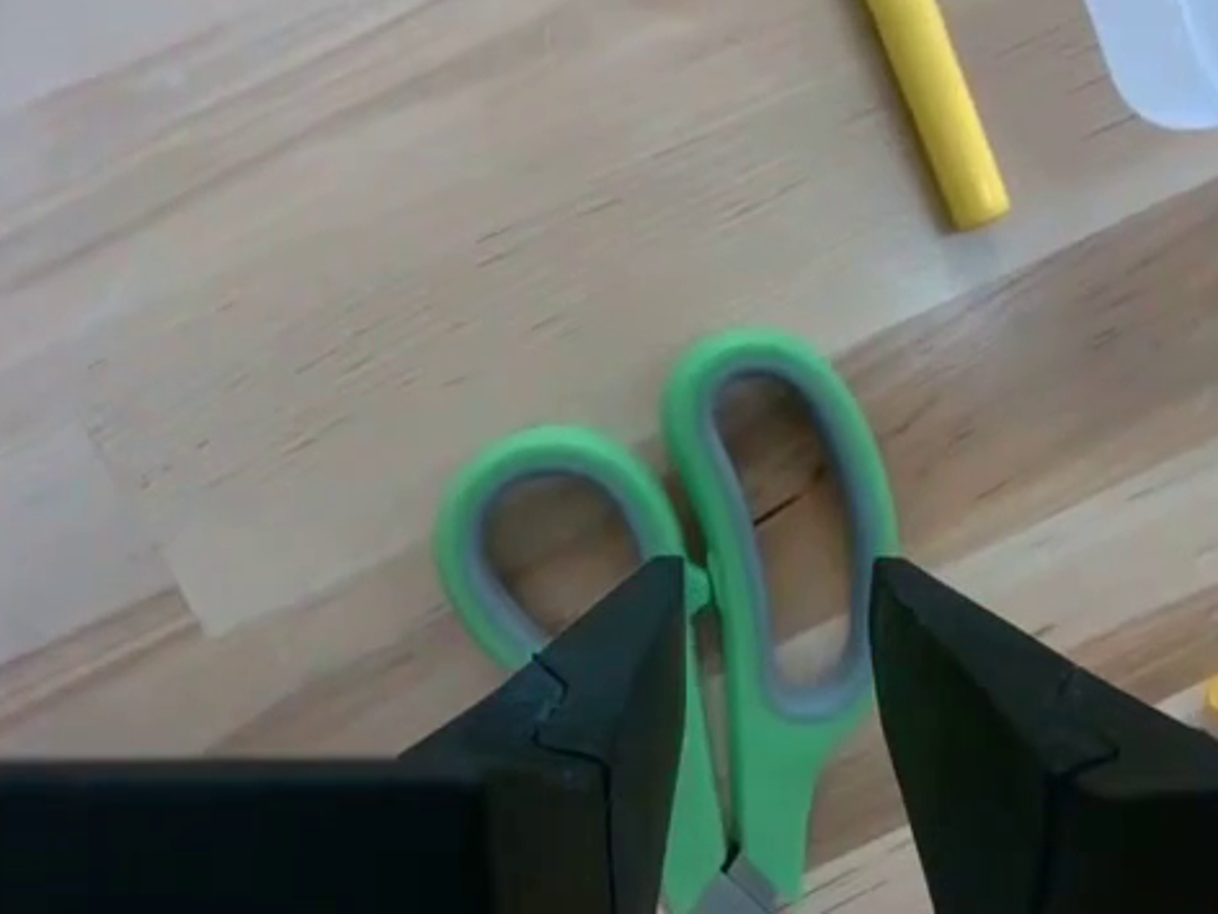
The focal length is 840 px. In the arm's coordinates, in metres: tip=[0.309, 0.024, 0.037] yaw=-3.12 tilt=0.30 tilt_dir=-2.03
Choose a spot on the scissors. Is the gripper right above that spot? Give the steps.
Scissors: at (734, 871)
Spot straight below the gripper: (745, 554)
Error right in the image ≈ -0.002 m
Error up in the image ≈ -0.057 m
Image right, in the arm's axes = (cos(yaw), sin(yaw)) = (cos(-3.12), sin(-3.12)) = (-1.000, -0.022)
Image up, in the arm's axes = (-sin(yaw), cos(yaw)) = (0.022, -1.000)
Move = error right × image right + error up × image up = -0.002 × (-1.000, -0.022) + (-0.057) × (0.022, -1.000) = (0.001, 0.057) m
Target = tip + move = (0.309, 0.024) + (0.001, 0.057) = (0.310, 0.081) m
Distance to move = √(0.001² + 0.057²) = 0.057 m
Lined up (within 0.02 m)? 0.057 ≥ 0.02, so no
